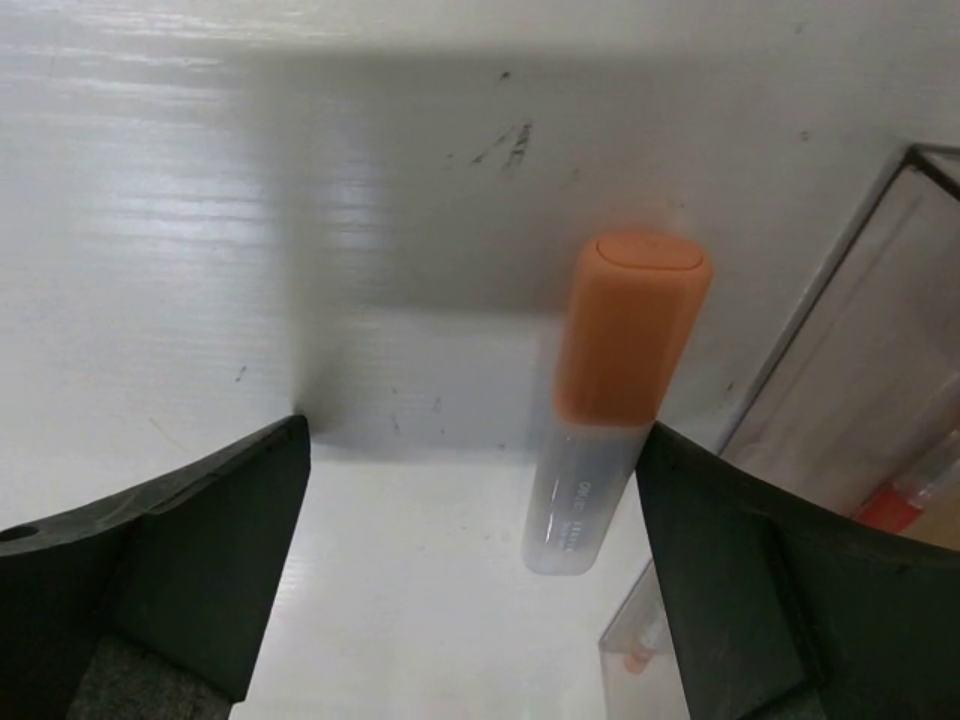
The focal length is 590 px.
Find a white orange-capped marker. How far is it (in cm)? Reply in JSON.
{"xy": [618, 404], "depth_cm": 12.2}
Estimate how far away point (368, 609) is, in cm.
22.1
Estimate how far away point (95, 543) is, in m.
0.07
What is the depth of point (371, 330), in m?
0.13
